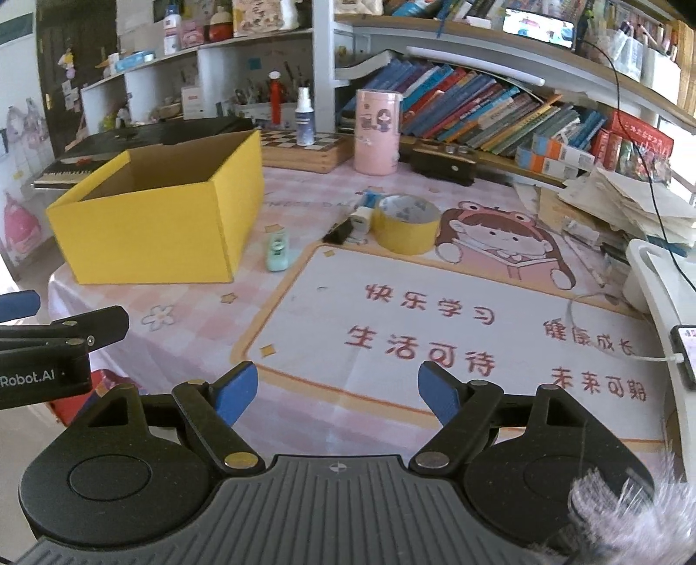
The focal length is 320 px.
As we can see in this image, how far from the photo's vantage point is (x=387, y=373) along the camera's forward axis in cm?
26.4

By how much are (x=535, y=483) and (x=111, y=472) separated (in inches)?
3.18

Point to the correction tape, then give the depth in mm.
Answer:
(279, 251), 373 mm

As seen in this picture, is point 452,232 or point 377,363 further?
point 452,232

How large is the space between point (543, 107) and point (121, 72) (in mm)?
1374

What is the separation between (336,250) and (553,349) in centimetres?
27.9

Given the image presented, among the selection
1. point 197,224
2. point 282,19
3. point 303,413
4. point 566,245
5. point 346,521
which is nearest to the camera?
point 346,521

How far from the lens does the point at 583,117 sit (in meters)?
0.52

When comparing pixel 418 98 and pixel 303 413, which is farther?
pixel 418 98

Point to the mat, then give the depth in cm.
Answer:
[457,330], 29.9 cm

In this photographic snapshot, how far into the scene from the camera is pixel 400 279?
0.36 metres

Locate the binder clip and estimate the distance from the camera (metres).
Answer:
(342, 232), 0.411 metres

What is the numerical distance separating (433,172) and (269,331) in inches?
18.82

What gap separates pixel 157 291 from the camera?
33.9 centimetres

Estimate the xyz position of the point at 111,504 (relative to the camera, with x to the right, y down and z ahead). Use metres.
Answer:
(-0.039, 0.038, 0.036)

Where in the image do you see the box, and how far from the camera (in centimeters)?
(161, 217), 29.0 centimeters

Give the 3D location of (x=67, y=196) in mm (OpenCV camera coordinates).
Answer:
(-354, -122, 303)

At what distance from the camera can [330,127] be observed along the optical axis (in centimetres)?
69.9

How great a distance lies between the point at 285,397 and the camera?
24.7 cm

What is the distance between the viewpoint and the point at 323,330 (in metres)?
0.30

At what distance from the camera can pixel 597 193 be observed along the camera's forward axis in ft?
1.58
